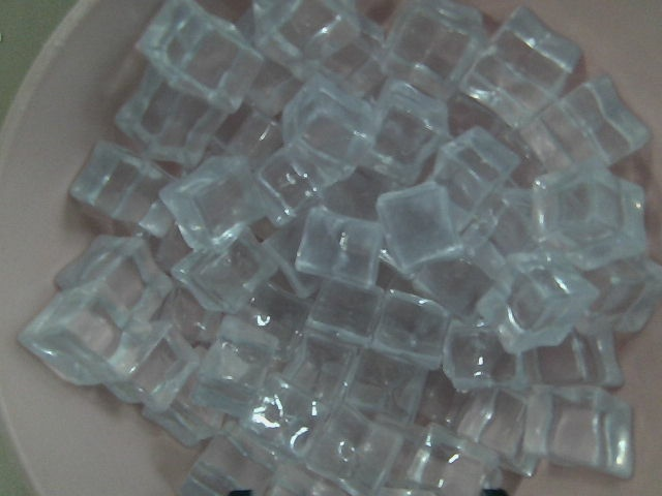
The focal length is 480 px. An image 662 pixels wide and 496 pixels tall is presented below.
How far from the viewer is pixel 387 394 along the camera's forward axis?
0.164m

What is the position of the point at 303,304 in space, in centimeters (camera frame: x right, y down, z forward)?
(-1.0, 1.8, 16.5)

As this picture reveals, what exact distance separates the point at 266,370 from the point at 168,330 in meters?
0.035

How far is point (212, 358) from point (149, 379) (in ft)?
0.067

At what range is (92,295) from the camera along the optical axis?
141 millimetres

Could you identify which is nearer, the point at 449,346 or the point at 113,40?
the point at 113,40

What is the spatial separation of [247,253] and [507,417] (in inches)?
4.09

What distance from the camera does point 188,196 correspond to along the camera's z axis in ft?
0.507

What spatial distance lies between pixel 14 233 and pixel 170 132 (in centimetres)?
5.5

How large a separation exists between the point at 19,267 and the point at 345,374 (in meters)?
0.108

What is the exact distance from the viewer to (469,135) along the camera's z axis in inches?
6.04

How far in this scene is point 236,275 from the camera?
0.536 ft

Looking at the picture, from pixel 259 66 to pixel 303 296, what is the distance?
0.075m

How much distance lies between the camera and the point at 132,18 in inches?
5.37

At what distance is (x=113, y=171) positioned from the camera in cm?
15.3

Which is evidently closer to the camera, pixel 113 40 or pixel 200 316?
pixel 113 40

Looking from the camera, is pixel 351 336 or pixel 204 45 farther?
pixel 351 336

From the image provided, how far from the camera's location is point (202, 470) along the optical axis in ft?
0.527

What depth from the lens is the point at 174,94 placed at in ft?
0.489

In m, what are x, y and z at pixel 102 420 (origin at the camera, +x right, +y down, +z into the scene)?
(-0.074, 0.055, 0.156)

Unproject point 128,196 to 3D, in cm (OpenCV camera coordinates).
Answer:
(-6.5, -1.7, 15.5)
